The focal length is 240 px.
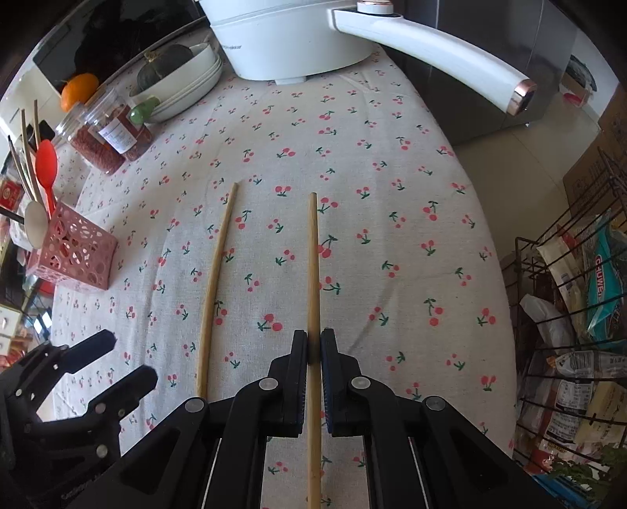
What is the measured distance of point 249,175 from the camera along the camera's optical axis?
20.5 centimetres

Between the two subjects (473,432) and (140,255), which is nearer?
(473,432)

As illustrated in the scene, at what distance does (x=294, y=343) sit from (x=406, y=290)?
8.7 cm

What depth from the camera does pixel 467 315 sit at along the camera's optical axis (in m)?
0.137

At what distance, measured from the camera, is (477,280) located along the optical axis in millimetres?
143

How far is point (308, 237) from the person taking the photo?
17.5 cm

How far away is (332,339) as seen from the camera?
4.28 inches

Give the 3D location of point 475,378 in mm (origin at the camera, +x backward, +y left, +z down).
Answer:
(-123, -105, 68)

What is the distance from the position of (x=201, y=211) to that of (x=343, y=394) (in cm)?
20.0

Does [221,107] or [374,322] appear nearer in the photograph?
[374,322]

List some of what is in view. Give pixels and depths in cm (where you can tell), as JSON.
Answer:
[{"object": "worktop", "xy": [392, 255], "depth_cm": 16.1}, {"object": "white cooker", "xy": [290, 35]}]

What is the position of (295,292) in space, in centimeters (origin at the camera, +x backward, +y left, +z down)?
(-16.5, 1.4, 1.2)

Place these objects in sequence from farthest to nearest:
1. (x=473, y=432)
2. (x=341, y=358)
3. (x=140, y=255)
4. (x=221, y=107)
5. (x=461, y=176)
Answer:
(x=221, y=107) → (x=140, y=255) → (x=461, y=176) → (x=341, y=358) → (x=473, y=432)

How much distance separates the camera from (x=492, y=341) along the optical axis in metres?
0.128

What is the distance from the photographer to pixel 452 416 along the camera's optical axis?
0.186 ft

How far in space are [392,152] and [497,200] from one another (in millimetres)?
509

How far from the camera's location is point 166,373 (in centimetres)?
16.1

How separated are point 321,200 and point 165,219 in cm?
16.1
